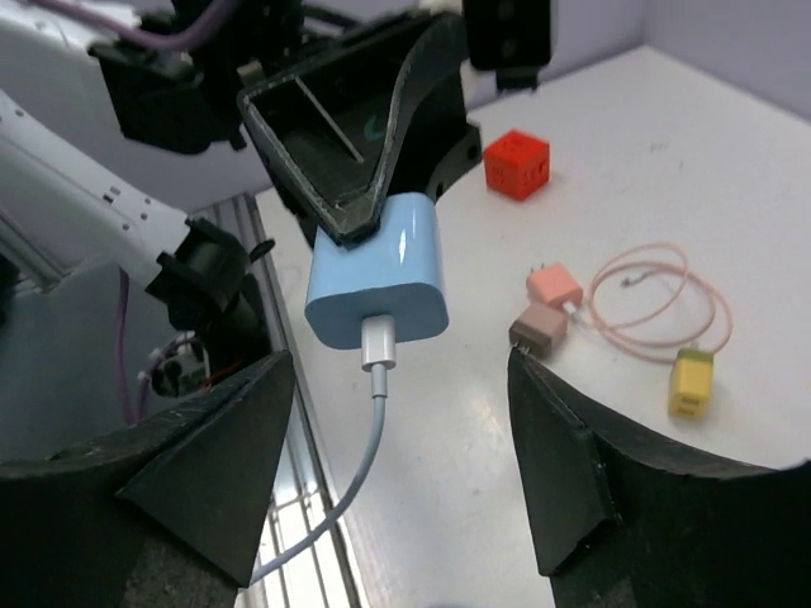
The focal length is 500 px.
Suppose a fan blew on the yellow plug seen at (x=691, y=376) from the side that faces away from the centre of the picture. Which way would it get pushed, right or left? Left.
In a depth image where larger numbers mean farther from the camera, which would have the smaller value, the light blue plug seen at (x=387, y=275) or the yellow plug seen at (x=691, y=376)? The light blue plug.
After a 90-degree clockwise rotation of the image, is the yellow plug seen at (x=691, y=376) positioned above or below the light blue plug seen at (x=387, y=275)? Below.
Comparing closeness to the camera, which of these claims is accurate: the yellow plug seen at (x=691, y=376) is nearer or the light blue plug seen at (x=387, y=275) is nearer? The light blue plug is nearer.
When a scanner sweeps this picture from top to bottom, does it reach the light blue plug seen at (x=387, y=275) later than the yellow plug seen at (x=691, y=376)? No.
